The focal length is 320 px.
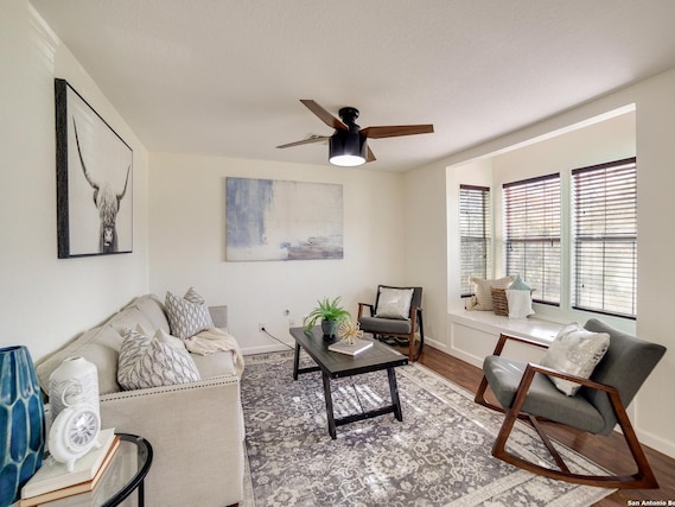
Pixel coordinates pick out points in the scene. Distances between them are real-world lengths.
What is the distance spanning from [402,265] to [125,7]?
4022 mm

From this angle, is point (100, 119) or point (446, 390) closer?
point (100, 119)

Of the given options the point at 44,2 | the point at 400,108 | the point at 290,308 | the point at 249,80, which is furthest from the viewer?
the point at 290,308

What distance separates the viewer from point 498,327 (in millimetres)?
3116

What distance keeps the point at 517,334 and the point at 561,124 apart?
1.86 meters

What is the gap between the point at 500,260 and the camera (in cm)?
407

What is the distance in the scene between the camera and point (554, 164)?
11.0 ft

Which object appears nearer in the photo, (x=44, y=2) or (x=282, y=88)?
(x=44, y=2)

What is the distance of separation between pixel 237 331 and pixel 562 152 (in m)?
4.18

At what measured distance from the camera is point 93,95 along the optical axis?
2084 millimetres

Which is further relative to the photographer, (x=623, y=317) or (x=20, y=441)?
(x=623, y=317)

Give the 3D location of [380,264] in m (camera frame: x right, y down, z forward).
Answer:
(0.64, 0.16, 4.62)

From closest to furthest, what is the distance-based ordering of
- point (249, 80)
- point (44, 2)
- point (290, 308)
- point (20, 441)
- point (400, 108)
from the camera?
1. point (20, 441)
2. point (44, 2)
3. point (249, 80)
4. point (400, 108)
5. point (290, 308)

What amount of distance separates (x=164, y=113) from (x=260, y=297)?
2222 mm

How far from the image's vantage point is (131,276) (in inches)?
116

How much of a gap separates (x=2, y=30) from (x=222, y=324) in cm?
267

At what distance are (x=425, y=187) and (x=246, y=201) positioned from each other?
7.67 feet

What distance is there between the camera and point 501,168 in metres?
4.01

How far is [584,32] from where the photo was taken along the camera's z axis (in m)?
1.55

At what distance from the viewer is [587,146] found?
3028 mm

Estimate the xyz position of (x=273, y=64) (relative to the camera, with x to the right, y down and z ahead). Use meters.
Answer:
(-0.37, -1.12, 1.89)

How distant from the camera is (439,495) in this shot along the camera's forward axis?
1639 mm

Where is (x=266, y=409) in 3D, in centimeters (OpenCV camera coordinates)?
(-57, 125, 256)
